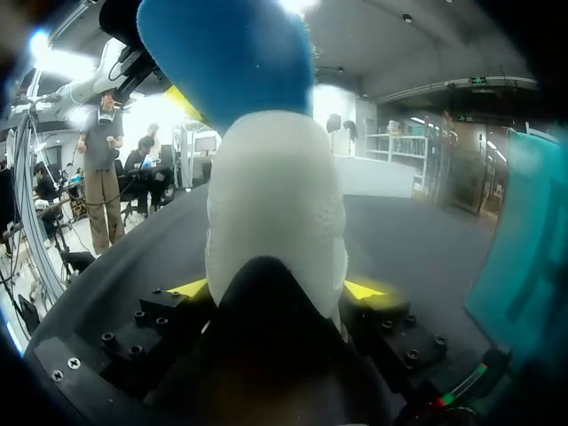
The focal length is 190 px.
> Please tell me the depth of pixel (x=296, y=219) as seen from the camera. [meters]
0.071
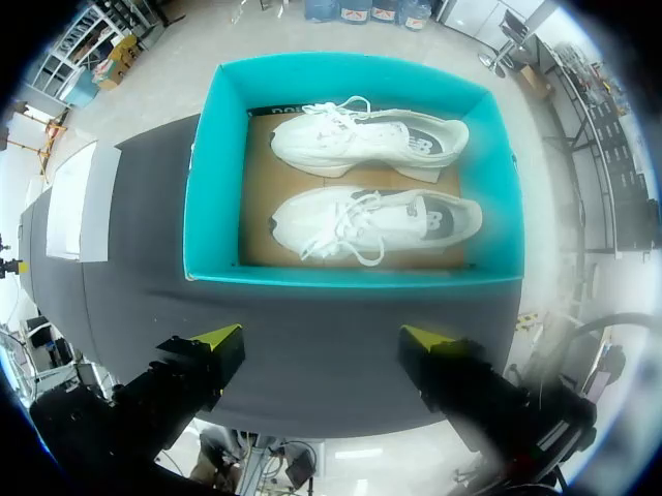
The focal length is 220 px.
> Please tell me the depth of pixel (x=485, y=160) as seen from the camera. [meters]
0.250
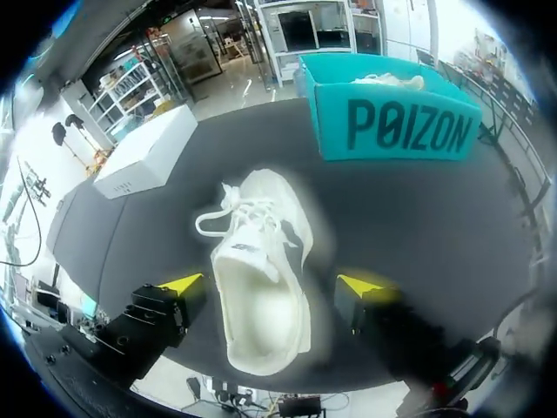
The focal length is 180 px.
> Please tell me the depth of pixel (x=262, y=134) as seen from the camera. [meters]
0.436
